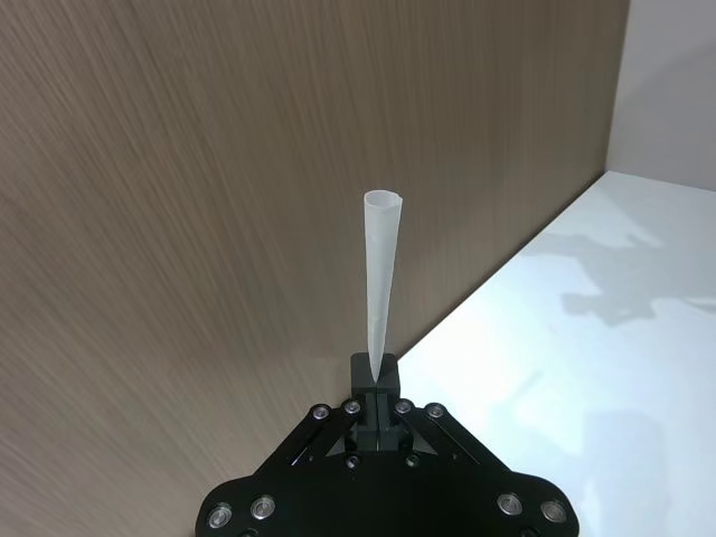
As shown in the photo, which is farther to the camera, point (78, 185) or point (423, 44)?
point (423, 44)

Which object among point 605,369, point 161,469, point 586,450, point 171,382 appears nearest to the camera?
point 171,382

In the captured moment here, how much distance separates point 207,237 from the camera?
10.98 inches

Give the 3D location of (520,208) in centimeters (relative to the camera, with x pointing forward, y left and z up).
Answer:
(54.2, -20.2, 7.6)

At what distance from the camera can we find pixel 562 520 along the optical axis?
0.390 ft

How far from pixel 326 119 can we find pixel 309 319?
0.160m

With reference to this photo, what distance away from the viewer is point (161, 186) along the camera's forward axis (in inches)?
9.77

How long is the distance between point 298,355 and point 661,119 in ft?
1.878

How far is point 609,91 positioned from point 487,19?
0.308 m

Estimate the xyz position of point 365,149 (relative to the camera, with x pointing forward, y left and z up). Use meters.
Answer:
(0.340, -0.007, 0.094)

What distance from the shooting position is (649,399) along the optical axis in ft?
1.268

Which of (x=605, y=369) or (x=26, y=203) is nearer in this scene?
(x=26, y=203)

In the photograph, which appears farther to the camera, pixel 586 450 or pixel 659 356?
pixel 659 356

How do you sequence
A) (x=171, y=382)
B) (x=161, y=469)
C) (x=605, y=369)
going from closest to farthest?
1. (x=171, y=382)
2. (x=161, y=469)
3. (x=605, y=369)

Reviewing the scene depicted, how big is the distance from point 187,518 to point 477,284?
1.266ft

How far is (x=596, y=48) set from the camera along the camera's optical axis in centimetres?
52.1

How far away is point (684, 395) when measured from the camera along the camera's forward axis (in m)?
0.383

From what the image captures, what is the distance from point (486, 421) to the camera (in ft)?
1.310

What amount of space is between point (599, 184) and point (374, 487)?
2.203ft

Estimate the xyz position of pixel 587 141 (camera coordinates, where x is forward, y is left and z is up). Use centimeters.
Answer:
(59.9, -31.7, 17.7)

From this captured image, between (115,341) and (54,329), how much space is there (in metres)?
0.034

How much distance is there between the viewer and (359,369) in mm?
169

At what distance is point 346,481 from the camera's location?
0.419 ft
